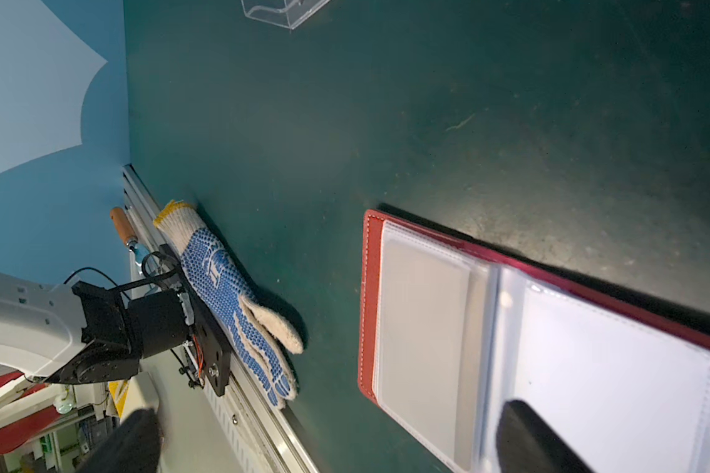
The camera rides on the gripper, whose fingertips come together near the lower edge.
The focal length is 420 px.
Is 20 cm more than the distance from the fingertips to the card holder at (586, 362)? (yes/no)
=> Yes
